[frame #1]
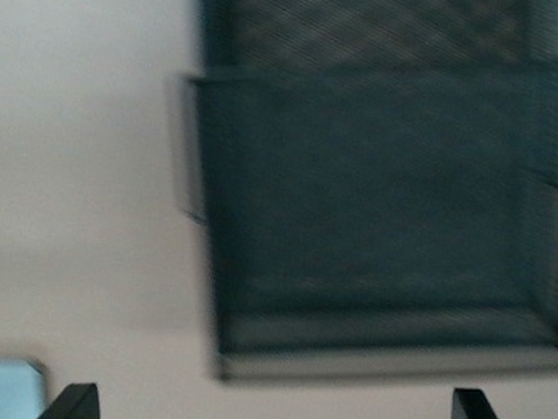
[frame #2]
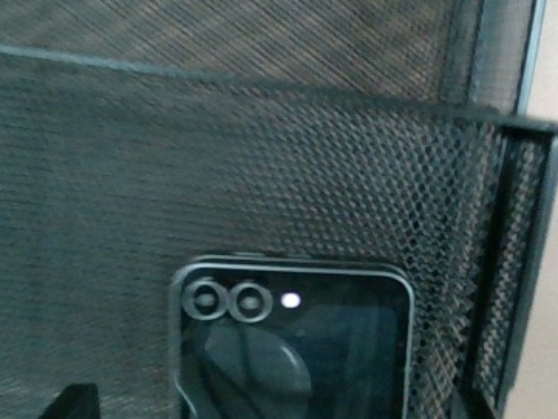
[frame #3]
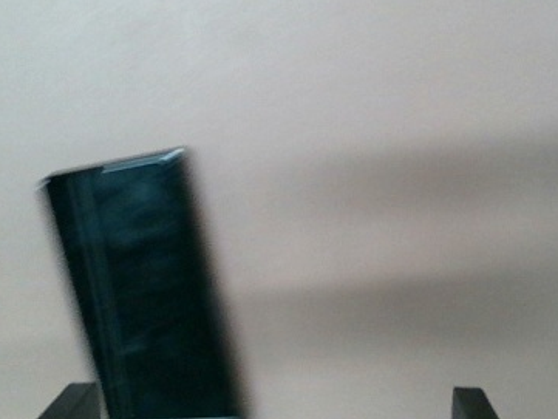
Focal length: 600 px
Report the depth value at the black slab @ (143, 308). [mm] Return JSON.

{"result_mm": 315}

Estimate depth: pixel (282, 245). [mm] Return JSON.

{"result_mm": 301}

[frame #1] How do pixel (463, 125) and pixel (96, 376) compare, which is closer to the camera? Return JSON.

{"result": "pixel (463, 125)"}

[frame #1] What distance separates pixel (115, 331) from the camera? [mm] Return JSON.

{"result_mm": 559}

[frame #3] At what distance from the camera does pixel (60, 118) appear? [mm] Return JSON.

{"result_mm": 298}

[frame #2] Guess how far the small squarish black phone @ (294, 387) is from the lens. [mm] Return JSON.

{"result_mm": 191}

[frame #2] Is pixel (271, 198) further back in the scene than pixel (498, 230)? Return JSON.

{"result": true}

